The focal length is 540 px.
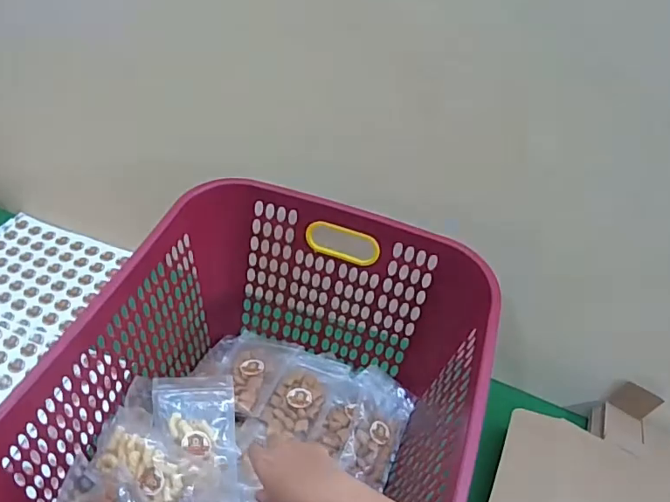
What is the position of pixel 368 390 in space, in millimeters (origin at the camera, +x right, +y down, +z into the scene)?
(51, 196, 744)

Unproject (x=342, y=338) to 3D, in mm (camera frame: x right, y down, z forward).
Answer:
(12, 133, 814)

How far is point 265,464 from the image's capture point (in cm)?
45.9

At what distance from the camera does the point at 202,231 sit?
2.366ft

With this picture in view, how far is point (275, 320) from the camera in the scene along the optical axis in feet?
2.743

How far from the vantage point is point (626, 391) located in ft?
2.864

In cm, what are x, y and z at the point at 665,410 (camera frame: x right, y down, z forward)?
(65.3, 27.8, 85.6)

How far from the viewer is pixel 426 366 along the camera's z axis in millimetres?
761

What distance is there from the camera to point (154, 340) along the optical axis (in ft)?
2.216

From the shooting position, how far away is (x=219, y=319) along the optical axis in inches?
32.35

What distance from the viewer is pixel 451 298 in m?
0.699

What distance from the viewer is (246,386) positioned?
0.714 meters
